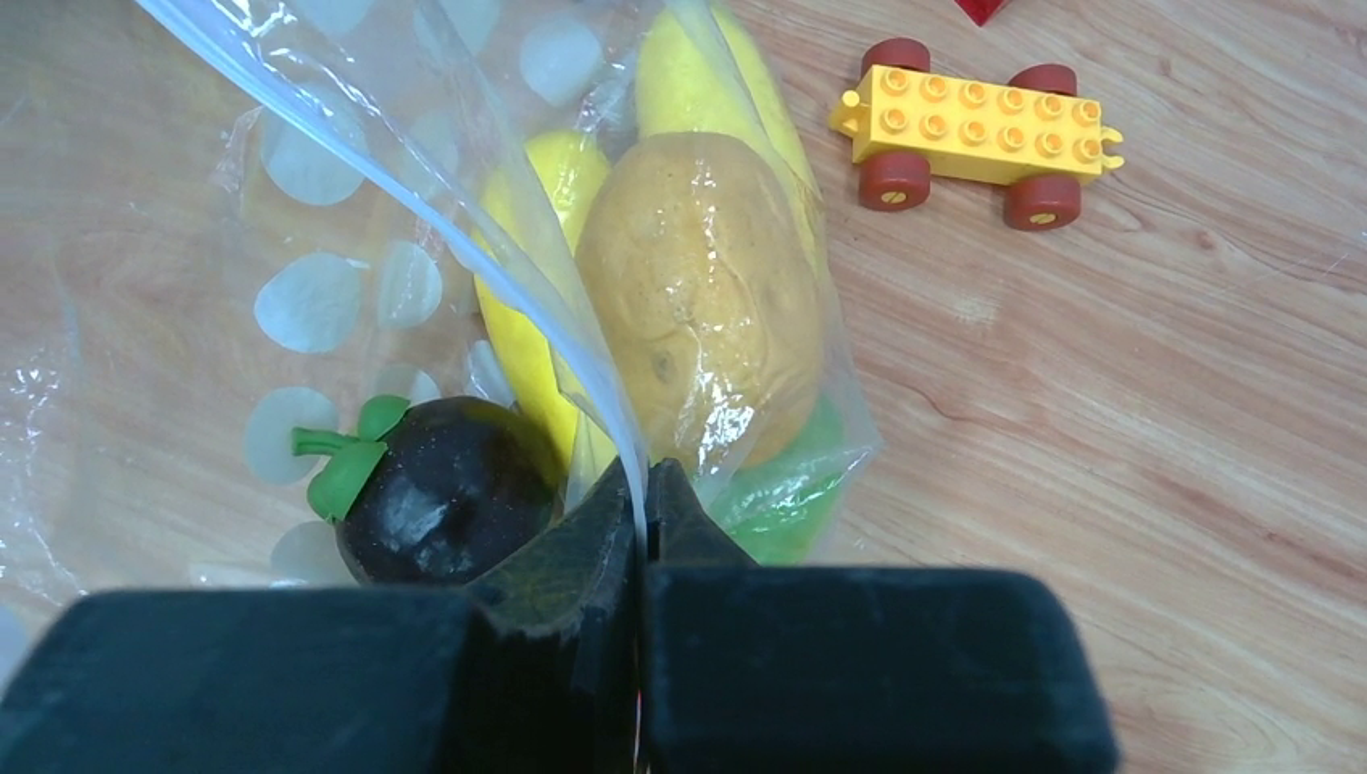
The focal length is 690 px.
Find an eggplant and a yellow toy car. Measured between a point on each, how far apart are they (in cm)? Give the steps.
Eggplant: at (434, 491), depth ≈ 17.8 cm
Yellow toy car: at (1013, 136), depth ≈ 26.4 cm
Difference in the image plane ≈ 22.8 cm
Depth difference = 26.4 - 17.8 = 8.6 cm
Distance = √(difference in the image plane² + depth difference²) = √(22.8² + 8.6²) = 24.4 cm
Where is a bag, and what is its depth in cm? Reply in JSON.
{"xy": [292, 186], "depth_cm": 25.4}
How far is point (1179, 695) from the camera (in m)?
0.267
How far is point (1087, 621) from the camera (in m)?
0.267
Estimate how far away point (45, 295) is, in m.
0.237
